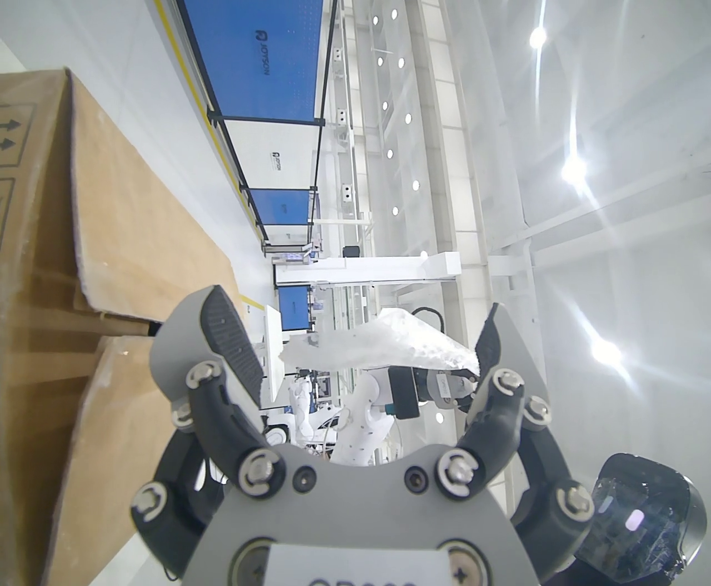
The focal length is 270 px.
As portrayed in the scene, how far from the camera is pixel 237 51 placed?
1.93 metres

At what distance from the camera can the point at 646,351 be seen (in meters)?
3.09

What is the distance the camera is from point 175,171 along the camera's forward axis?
6.003 ft

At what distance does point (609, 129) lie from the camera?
3.26 meters

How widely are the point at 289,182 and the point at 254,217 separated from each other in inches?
55.09

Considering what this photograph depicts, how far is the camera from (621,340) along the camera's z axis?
11.092ft

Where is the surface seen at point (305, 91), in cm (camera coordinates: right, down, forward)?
(-54.3, -187.3, 238.5)

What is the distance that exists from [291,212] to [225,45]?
2919 mm

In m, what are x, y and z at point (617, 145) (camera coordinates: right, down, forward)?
(3.345, -1.948, 3.200)

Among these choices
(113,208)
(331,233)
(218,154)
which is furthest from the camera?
(331,233)

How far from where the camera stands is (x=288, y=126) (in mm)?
2784

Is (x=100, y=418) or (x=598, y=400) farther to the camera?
(x=598, y=400)

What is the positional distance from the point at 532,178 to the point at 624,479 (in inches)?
206.23

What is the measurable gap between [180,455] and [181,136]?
8.468 feet

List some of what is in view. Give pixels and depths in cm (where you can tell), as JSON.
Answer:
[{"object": "bag", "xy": [389, 338]}, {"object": "box", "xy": [112, 234], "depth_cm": 12.1}]

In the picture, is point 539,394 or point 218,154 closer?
point 539,394

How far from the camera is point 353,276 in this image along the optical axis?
251.90 inches

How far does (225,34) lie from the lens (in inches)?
70.75
